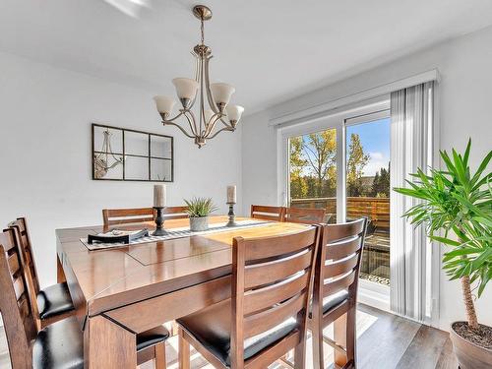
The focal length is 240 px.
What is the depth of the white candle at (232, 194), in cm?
204.7
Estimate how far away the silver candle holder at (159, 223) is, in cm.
154.7
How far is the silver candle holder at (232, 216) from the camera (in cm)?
197.9
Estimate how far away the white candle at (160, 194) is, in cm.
151.6
